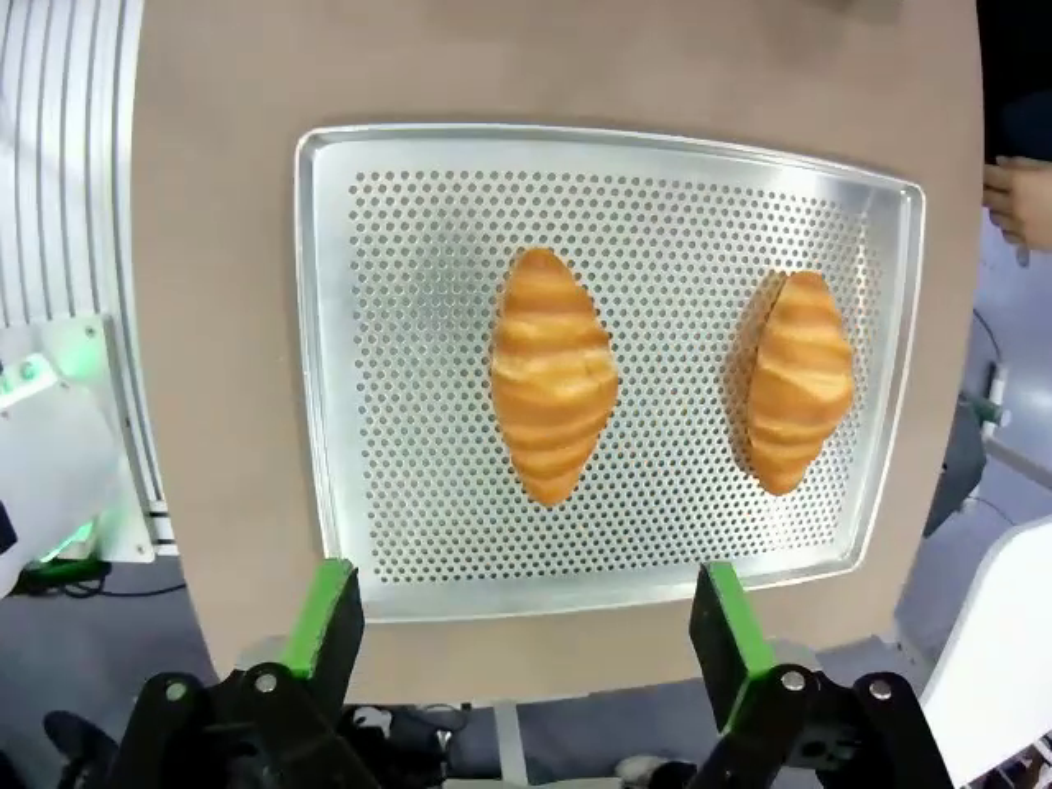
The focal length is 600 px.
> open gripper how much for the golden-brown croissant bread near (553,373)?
Edge to edge, the golden-brown croissant bread near (553,373) spans 7 centimetres.
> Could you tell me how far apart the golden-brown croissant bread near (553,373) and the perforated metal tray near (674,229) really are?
As the crow flies, the golden-brown croissant bread near (553,373) to the perforated metal tray near (674,229) is 12 centimetres.
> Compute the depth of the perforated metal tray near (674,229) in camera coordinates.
From the lens, the perforated metal tray near (674,229) is about 33 centimetres away.
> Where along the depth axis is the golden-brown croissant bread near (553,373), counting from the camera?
The golden-brown croissant bread near (553,373) sits 30 centimetres from the camera.
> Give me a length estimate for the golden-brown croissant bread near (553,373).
The actual length of the golden-brown croissant bread near (553,373) is close to 14 centimetres.
